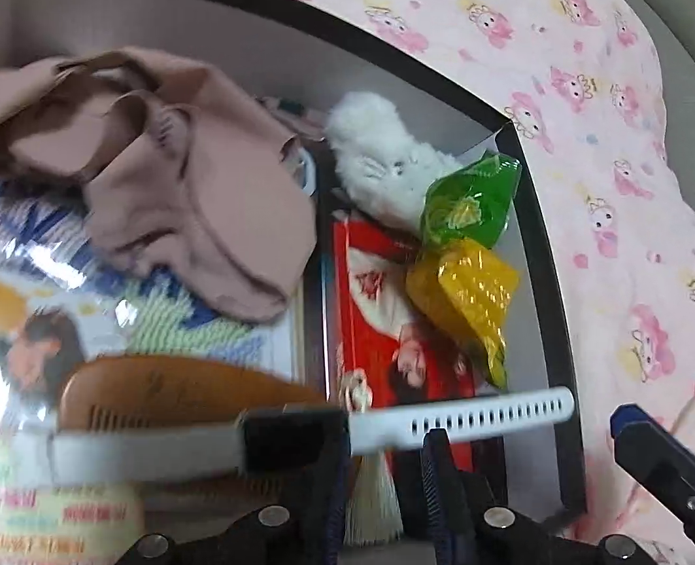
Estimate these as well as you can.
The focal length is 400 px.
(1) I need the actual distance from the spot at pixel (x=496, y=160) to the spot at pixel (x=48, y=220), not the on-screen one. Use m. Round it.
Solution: 0.22m
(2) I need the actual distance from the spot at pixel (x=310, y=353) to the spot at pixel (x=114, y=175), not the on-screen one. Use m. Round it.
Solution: 0.11m
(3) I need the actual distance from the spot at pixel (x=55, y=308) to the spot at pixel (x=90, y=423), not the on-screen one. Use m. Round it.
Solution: 0.04m
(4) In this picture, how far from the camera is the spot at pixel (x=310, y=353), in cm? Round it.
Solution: 17cm
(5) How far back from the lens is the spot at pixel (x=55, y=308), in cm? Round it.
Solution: 11cm
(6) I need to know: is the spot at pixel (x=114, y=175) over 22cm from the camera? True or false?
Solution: False
